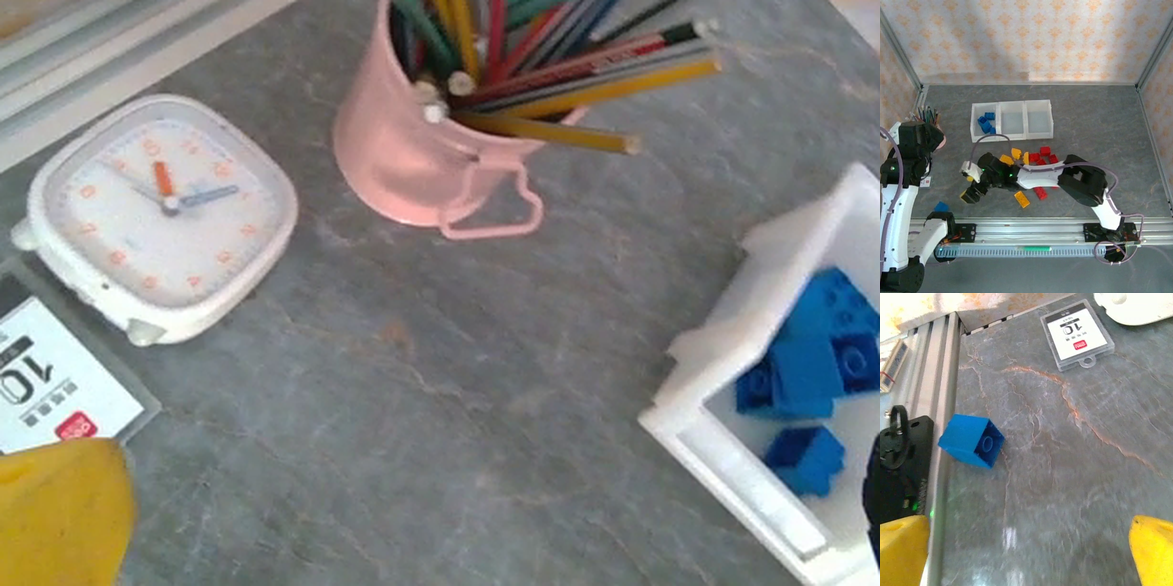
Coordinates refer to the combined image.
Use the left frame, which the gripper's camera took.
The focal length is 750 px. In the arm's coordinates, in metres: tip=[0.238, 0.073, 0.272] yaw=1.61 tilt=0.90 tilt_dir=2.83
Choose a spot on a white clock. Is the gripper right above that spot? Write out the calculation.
White clock: pixel (159, 213)
Spot straight below the gripper: (255, 487)
Offset right in the picture: about -0.054 m
Offset up in the picture: about 0.107 m
Picture right, in the arm's axes = (cos(yaw), sin(yaw)) = (cos(1.61), sin(1.61)) = (-0.039, 0.999)
Picture up, in the arm's axes = (-sin(yaw), cos(yaw)) = (-0.999, -0.039)
Move = offset right * picture right + offset up * picture up = -0.054 * (-0.039, 0.999) + 0.107 * (-0.999, -0.039) = (-0.105, -0.058) m
New position = tip + move = (0.238, 0.073) + (-0.105, -0.058) = (0.133, 0.015) m
Distance to move = sqrt((-0.105)^2 + (-0.058)^2) = 0.120 m
Lined up (within 0.02 m)? 0.120 >= 0.02, so no
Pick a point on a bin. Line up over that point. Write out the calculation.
Bin: pixel (873, 222)
Spot straight below the gripper: (255, 487)
Offset right in the picture: about 0.312 m
Offset up in the picture: about 0.136 m
Picture right, in the arm's axes = (cos(yaw), sin(yaw)) = (cos(1.61), sin(1.61)) = (-0.039, 0.999)
Picture up, in the arm's axes = (-sin(yaw), cos(yaw)) = (-0.999, -0.039)
Move = offset right * picture right + offset up * picture up = 0.312 * (-0.039, 0.999) + 0.136 * (-0.999, -0.039) = (-0.148, 0.306) m
New position = tip + move = (0.238, 0.073) + (-0.148, 0.306) = (0.090, 0.379) m
Distance to move = sqrt((-0.148)^2 + 0.306^2) = 0.340 m
Lined up before moving (within 0.02 m)? 0.340 >= 0.02, so no
